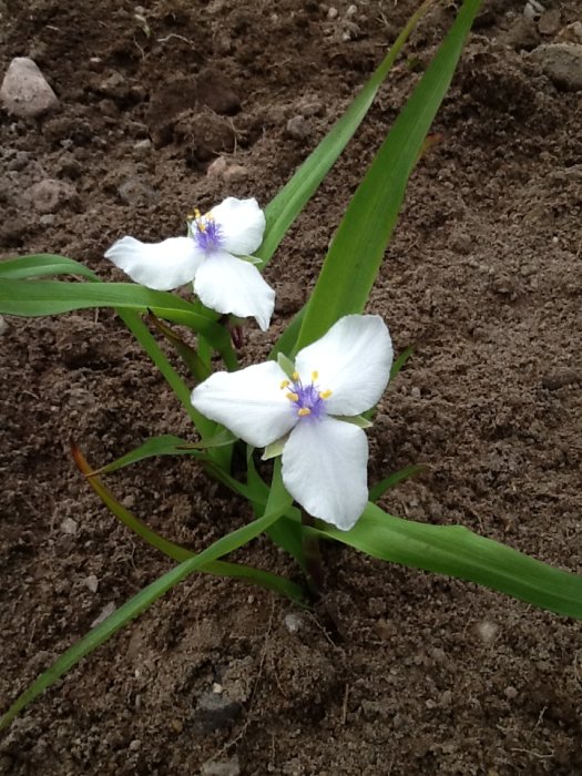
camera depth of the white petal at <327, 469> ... 23.0 cm
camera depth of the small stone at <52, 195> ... 37.2 cm
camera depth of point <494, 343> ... 33.8 cm
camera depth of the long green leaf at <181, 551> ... 25.3 cm
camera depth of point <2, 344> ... 33.5 cm
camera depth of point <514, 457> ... 31.1 cm
